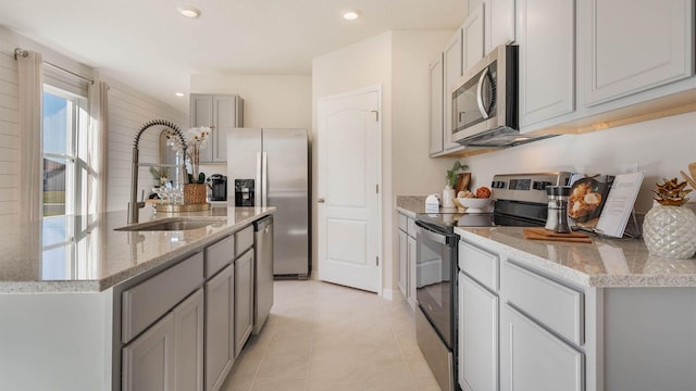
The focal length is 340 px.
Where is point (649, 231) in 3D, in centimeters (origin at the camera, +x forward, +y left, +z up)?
(101, -90, -11)

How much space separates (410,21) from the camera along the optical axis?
10.2 ft

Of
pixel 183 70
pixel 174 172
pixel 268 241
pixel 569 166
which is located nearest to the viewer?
pixel 569 166

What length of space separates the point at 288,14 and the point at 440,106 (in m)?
1.60

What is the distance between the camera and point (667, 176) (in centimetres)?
126

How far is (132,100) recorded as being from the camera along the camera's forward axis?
5.42 metres

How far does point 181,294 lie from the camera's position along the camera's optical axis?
1218mm

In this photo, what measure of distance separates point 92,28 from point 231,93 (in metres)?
1.58

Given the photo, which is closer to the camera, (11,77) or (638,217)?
(638,217)

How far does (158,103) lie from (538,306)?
6816mm

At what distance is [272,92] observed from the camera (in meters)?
4.63

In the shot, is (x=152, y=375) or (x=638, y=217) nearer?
(x=152, y=375)

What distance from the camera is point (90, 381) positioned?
0.84 meters

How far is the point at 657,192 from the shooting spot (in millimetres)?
1046

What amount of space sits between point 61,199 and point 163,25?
2.62 metres

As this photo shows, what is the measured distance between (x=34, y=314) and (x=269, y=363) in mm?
1469

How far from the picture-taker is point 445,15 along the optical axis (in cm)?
300

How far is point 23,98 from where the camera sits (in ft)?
11.0

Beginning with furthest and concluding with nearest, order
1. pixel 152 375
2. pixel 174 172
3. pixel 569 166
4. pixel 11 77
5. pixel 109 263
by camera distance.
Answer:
pixel 174 172 → pixel 11 77 → pixel 569 166 → pixel 152 375 → pixel 109 263

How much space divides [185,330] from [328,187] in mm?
2621

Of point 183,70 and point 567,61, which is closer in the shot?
point 567,61

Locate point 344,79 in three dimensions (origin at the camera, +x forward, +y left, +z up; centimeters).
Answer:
(371, 4, 128)

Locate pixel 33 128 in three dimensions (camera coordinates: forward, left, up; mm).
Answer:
(3412, 3193, 678)
